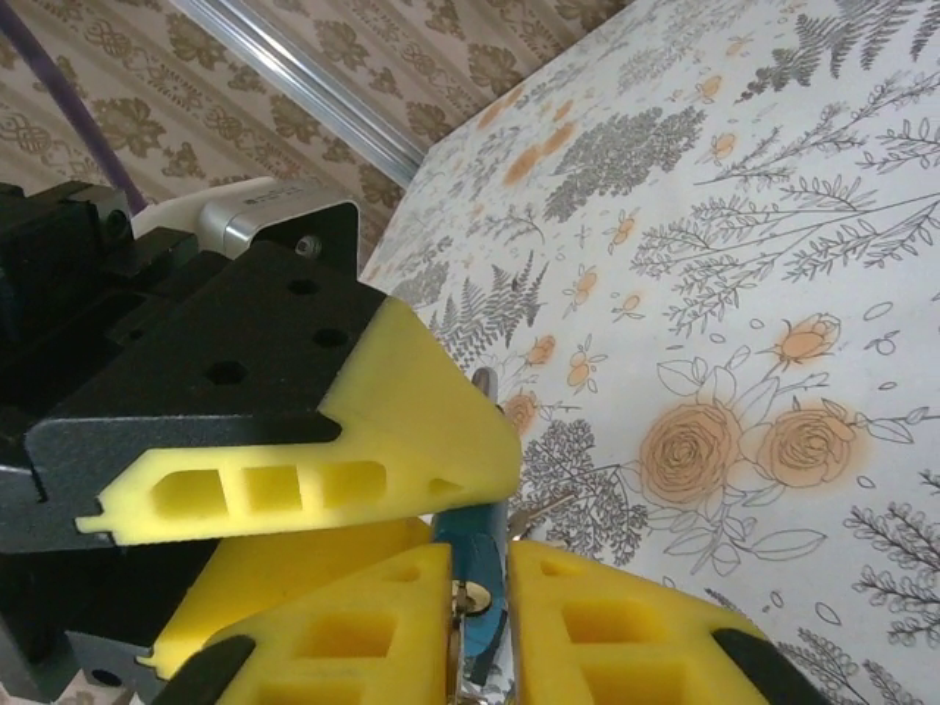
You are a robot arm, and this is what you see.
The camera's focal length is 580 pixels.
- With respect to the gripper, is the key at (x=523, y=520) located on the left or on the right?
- Right
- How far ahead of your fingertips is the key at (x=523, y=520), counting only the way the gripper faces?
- Roughly 4.9 in
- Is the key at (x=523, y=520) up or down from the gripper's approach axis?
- Down
